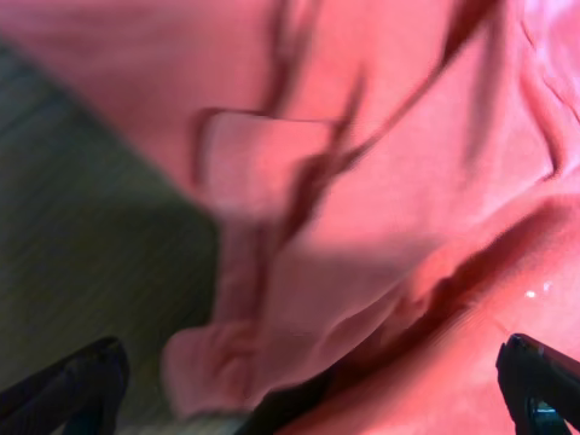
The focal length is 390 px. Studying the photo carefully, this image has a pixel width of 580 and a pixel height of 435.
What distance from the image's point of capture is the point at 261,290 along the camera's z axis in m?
0.14

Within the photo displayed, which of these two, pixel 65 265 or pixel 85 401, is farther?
pixel 65 265

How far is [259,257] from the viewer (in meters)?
0.14

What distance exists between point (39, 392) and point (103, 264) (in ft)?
0.25

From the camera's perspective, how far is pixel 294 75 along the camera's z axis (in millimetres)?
148

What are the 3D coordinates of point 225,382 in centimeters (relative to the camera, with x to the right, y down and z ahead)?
(-2.0, 5.1, 12.2)

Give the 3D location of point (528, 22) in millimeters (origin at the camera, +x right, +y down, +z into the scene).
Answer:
(94, -77, 148)

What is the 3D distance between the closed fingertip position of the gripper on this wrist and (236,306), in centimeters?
4.8

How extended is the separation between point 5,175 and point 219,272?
84mm

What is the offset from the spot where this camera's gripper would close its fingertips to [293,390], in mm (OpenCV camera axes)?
(-4, 26, 40)

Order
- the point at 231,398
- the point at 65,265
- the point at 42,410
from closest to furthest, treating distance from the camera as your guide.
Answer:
1. the point at 42,410
2. the point at 231,398
3. the point at 65,265

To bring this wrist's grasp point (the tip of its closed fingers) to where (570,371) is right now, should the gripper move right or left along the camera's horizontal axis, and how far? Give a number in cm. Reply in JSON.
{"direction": "right", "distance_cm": 4.7}

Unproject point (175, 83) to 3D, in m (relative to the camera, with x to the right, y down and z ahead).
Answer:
(-0.042, -0.050, 0.149)

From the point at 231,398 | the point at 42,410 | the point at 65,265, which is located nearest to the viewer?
the point at 42,410

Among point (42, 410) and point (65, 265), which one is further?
point (65, 265)

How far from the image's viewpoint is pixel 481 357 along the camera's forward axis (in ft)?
0.43

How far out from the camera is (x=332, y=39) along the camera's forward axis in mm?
149

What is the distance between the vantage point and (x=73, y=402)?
3.08 inches

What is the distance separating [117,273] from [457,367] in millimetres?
121

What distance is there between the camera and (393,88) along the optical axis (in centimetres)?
14.6

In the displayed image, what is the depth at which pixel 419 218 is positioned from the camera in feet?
0.46

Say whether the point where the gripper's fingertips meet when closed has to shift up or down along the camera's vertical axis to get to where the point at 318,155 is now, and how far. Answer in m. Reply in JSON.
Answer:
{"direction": "up", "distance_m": 0.056}

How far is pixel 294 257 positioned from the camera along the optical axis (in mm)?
137

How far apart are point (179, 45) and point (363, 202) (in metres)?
0.09

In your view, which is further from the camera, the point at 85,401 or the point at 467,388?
the point at 467,388

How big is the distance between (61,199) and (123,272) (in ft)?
0.11

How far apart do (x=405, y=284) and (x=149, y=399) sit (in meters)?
0.10
